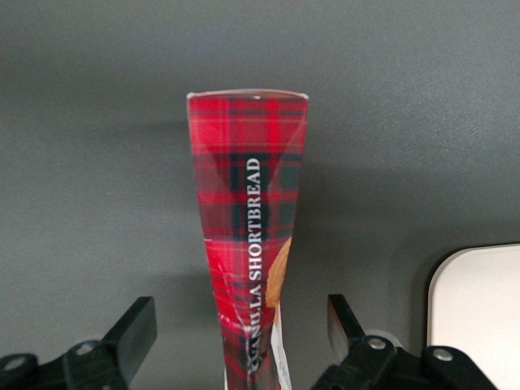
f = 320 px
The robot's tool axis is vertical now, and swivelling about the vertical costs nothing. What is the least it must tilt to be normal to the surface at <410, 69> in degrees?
0 deg

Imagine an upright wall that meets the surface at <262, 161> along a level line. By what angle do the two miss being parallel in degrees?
79 deg

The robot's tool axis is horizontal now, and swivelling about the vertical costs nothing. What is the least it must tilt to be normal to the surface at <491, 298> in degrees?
89 deg

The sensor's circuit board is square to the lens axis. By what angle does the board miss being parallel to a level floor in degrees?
10 deg

